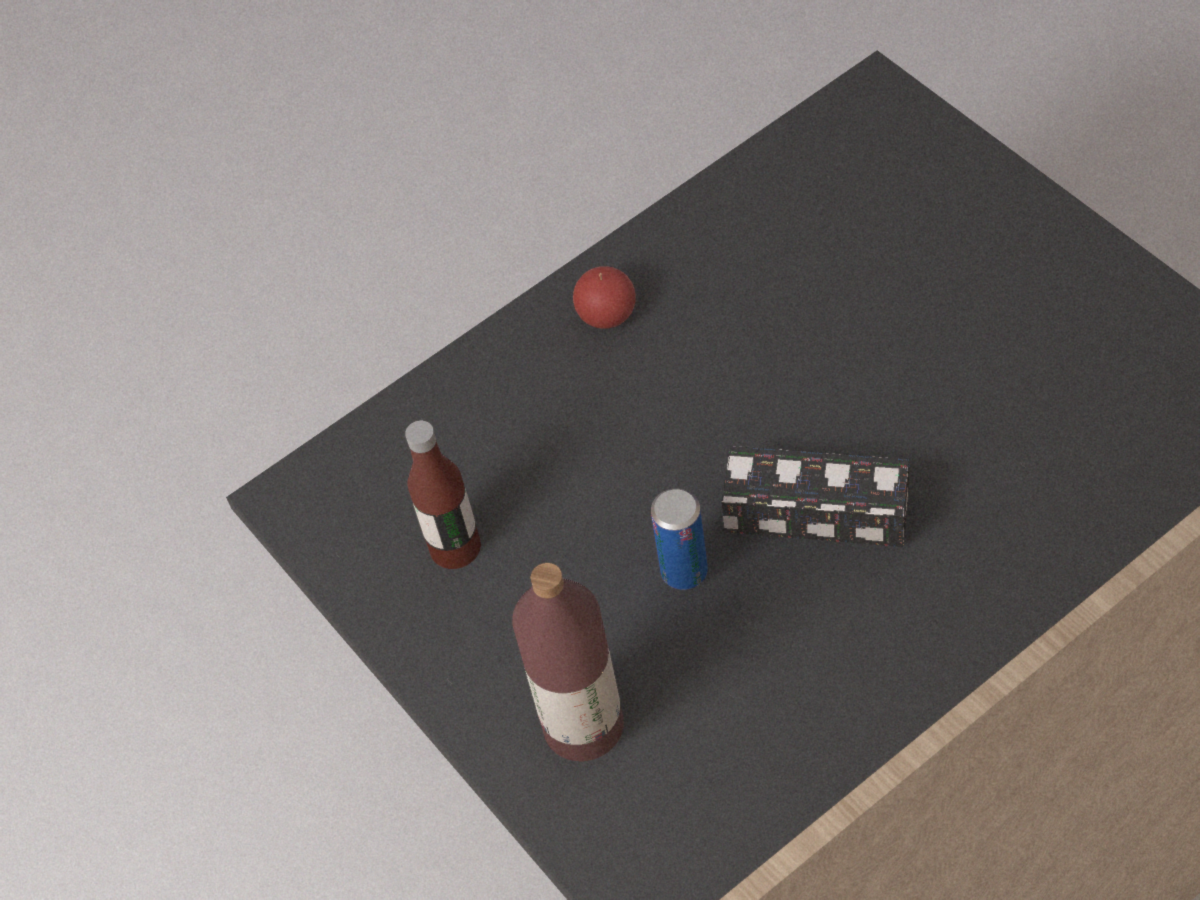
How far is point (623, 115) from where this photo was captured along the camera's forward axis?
365.6 centimetres

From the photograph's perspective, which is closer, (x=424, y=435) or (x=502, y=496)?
(x=424, y=435)

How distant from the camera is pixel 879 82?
2.73 m

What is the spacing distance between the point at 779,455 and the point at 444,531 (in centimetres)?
38.5

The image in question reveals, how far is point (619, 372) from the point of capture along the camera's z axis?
98.83 inches

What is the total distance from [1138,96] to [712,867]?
1.93 meters

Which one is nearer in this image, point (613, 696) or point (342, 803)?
point (613, 696)

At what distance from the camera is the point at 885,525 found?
2.30 metres

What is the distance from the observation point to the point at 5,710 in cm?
310.6

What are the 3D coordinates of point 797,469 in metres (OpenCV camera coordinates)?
(0.221, 0.022, 2.326)

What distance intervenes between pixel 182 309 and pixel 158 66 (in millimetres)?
594

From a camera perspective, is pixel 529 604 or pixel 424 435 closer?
pixel 529 604

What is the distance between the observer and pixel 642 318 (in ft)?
8.38

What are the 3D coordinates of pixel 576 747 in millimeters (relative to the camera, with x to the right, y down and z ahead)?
(-25, 314, 2196)

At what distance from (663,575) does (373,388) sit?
1.16 metres

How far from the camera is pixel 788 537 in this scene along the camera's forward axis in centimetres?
235.2

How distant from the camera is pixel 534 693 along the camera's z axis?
2136mm
